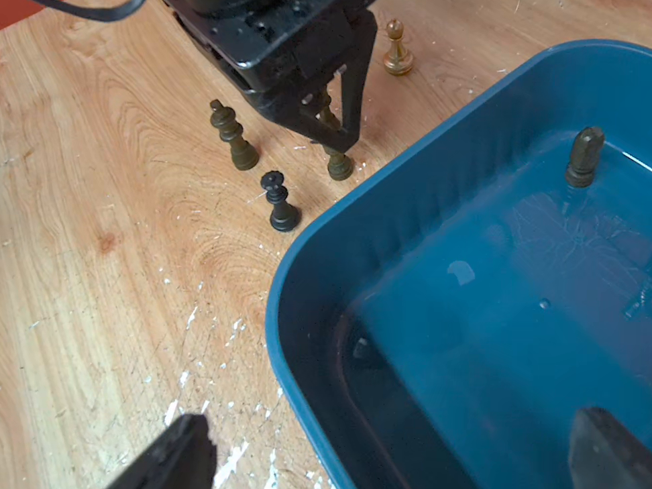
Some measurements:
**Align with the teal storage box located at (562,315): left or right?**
Right

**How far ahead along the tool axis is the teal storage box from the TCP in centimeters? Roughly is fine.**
12 centimetres

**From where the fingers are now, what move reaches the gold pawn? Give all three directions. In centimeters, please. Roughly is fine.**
0 centimetres to the right, 1 centimetre up and 31 centimetres forward

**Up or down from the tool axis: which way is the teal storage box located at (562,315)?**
Down

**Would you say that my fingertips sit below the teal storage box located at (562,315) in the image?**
Yes

